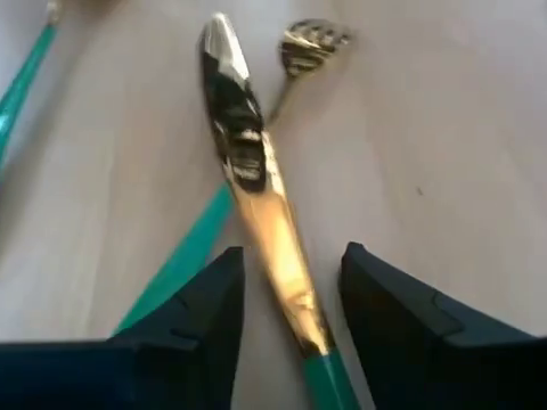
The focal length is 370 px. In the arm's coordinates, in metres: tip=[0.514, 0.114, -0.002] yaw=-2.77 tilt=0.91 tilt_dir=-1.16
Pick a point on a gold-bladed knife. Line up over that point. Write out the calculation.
Gold-bladed knife: at (258, 211)
Going straight down, the gripper lands at: (295, 269)
Error right in the image ≈ -0.011 m
Error up in the image ≈ 0.012 m
Image right, in the arm's axes = (cos(yaw), sin(yaw)) = (cos(-2.77), sin(-2.77)) = (-0.932, -0.363)
Image up, in the arm's axes = (-sin(yaw), cos(yaw)) = (0.363, -0.932)
Move = error right × image right + error up × image up = -0.011 × (-0.932, -0.363) + 0.012 × (0.363, -0.932) = (0.015, -0.007) m
New position = tip + move = (0.514, 0.114) + (0.015, -0.007) = (0.529, 0.107) m
Distance to move = √(0.015² + (-0.007)²) = 0.017 m
Lined up before the move (within 0.02 m)? 0.017 < 0.02, so yes
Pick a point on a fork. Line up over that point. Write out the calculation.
Fork: at (300, 51)
Going straight down, the gripper lands at: (295, 269)
Error right in the image ≈ 0.005 m
Error up in the image ≈ 0.072 m
Image right, in the arm's axes = (cos(yaw), sin(yaw)) = (cos(-2.77), sin(-2.77)) = (-0.932, -0.363)
Image up, in the arm's axes = (-sin(yaw), cos(yaw)) = (0.363, -0.932)
Move = error right × image right + error up × image up = 0.005 × (-0.932, -0.363) + 0.072 × (0.363, -0.932) = (0.021, -0.069) m
New position = tip + move = (0.514, 0.114) + (0.021, -0.069) = (0.535, 0.045) m
Distance to move = √(0.021² + (-0.069)²) = 0.072 m
Lined up before the move (within 0.02 m)? 0.072 ≥ 0.02, so no
